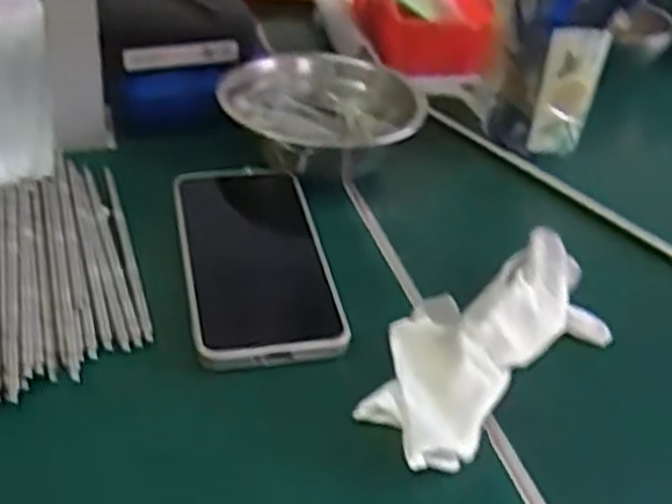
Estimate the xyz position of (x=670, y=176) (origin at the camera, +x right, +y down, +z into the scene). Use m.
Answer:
(0.289, -0.065, 0.742)

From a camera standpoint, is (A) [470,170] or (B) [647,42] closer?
(A) [470,170]

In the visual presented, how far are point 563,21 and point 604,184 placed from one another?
0.625ft

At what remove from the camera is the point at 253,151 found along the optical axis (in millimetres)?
509

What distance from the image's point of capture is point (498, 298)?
44.1 cm

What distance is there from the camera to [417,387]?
15.52 inches

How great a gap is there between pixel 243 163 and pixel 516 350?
199mm

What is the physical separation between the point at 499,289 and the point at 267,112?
0.18 m

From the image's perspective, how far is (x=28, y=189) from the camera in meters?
0.48

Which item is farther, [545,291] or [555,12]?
[555,12]

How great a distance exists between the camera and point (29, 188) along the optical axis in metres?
0.48

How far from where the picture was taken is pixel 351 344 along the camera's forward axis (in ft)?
1.40

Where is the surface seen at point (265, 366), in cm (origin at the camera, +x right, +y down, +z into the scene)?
(-3.3, 5.4, 41.0)

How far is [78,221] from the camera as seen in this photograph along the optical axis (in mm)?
470

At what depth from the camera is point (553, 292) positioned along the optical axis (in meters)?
0.45

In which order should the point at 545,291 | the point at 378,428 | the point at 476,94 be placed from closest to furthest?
1. the point at 378,428
2. the point at 545,291
3. the point at 476,94

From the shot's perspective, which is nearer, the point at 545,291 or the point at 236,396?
the point at 236,396

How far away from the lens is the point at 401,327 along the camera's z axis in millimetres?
428

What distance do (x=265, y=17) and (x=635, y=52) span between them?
0.32 metres

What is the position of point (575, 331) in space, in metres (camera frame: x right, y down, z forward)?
(0.124, 0.041, 0.447)

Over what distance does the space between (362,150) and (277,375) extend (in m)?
0.16

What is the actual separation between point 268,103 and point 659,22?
35.9 cm

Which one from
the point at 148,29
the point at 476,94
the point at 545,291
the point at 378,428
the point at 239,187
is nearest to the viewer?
the point at 378,428
